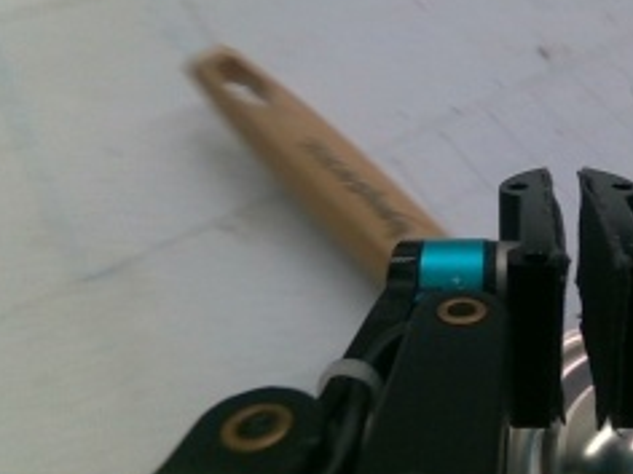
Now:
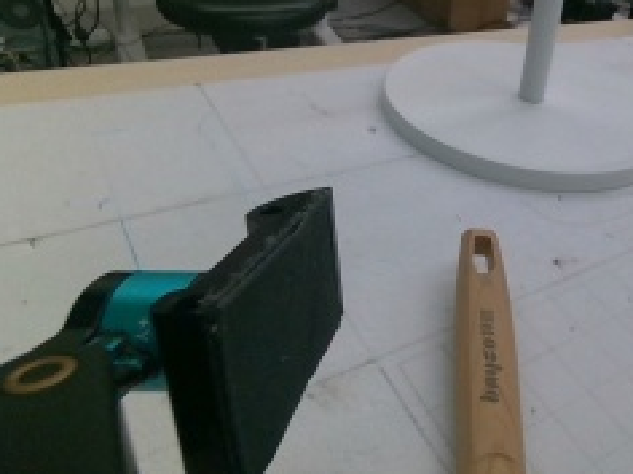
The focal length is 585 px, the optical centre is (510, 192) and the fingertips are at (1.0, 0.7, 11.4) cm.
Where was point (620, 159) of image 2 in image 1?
out of view
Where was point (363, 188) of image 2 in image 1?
out of view
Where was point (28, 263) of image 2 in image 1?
out of view
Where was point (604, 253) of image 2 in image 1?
[604, 39]
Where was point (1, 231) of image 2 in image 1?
out of view
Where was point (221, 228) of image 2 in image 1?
[112, 32]
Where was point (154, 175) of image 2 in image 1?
out of view
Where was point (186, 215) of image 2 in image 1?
[68, 19]
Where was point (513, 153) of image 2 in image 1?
out of view
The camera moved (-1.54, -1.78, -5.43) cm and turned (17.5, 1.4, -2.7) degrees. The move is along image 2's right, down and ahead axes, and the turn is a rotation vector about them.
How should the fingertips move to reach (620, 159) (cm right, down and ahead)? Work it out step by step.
Same point in image 1: out of view, so can't triangulate
Depth by eye ≈ 37.2 cm
Right of the camera = (x - centre x) × depth / focal length = (620 - 510) × 37.2 / 585 = 7.0 cm
Down from the camera = (y - centre y) × depth / focal length = (159 - 192) × 37.2 / 585 = -2.1 cm
Offset = (right, down, depth) - fingertips = (7.0, -2.1, 37.2) - (1.0, 0.7, 11.4) = (6.0, -2.8, 25.8) cm
Between the fingers? no
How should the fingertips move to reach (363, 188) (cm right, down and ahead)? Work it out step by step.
Same point in image 1: out of view, so can't triangulate
Depth by eye ≈ 32.0 cm
Right of the camera = (x - centre x) × depth / focal length = (363 - 510) × 32.0 / 585 = -8.0 cm
Down from the camera = (y - centre y) × depth / focal length = (188 - 192) × 32.0 / 585 = -0.2 cm
Offset = (right, down, depth) - fingertips = (-8.0, -0.2, 32.0) - (1.0, 0.7, 11.4) = (-9.0, -0.9, 20.6) cm
Between the fingers? no
